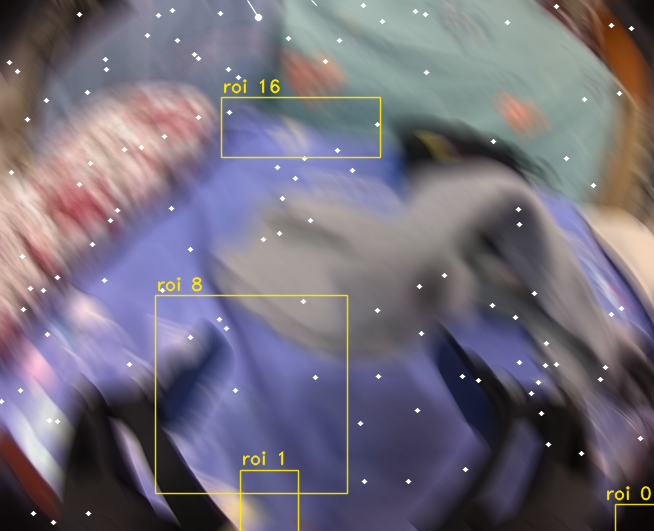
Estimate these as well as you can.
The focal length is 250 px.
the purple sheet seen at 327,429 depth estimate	6.1 inches
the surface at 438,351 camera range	4.1 inches
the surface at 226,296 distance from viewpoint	9.3 inches
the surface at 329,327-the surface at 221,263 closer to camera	the surface at 329,327
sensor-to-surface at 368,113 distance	21.5 inches
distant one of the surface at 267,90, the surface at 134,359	the surface at 267,90
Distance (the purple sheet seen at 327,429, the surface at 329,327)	3.1 inches
